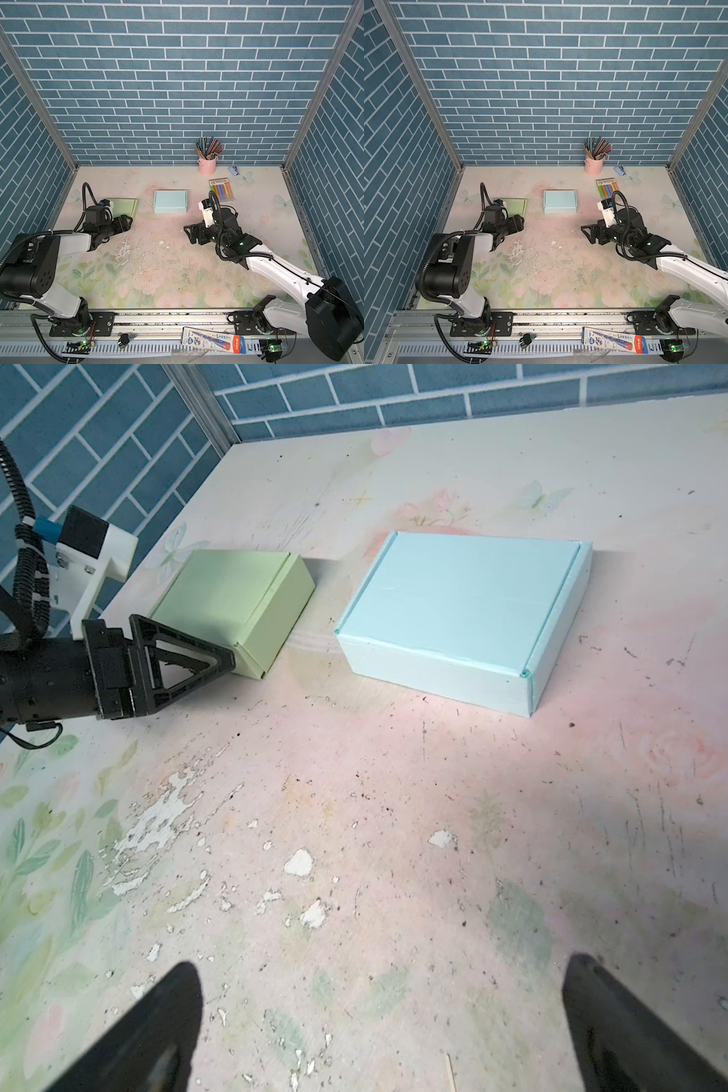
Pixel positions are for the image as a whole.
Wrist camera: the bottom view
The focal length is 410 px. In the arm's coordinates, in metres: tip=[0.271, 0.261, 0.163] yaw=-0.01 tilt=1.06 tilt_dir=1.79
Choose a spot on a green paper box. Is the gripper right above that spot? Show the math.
Green paper box: pixel (235, 606)
Where the gripper would land: (480, 997)
Error right in the picture ≈ -0.175 m
Error up in the picture ≈ 0.292 m
Picture right, in the arm's axes = (cos(yaw), sin(yaw)) = (cos(-0.01), sin(-0.01)) = (1.000, -0.010)
Picture up, in the arm's axes = (-sin(yaw), cos(yaw)) = (0.010, 1.000)
Move = error right × picture right + error up × picture up = -0.175 × (1.000, -0.010) + 0.292 × (0.010, 1.000) = (-0.172, 0.294) m
New position = tip + move = (0.271, 0.261) + (-0.172, 0.294) = (0.099, 0.555) m
Length of the move = √((-0.172)² + 0.294²) = 0.341 m
Lined up (within 0.02 m)? 0.341 ≥ 0.02, so no
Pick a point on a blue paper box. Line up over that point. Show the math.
Blue paper box: pixel (461, 601)
Where the gripper would land: (480, 997)
Error right in the picture ≈ 0.026 m (measured parallel to the ground, though from here the point appears left of the landing spot)
Error up in the picture ≈ 0.218 m
Picture right, in the arm's axes = (cos(yaw), sin(yaw)) = (cos(-0.01), sin(-0.01)) = (1.000, -0.010)
Picture up, in the arm's axes = (-sin(yaw), cos(yaw)) = (0.010, 1.000)
Move = error right × picture right + error up × picture up = 0.026 × (1.000, -0.010) + 0.218 × (0.010, 1.000) = (0.028, 0.218) m
New position = tip + move = (0.271, 0.261) + (0.028, 0.218) = (0.299, 0.479) m
Length of the move = √(0.028² + 0.218²) = 0.220 m
Lined up to begin with (within 0.02 m)? 0.220 ≥ 0.02, so no
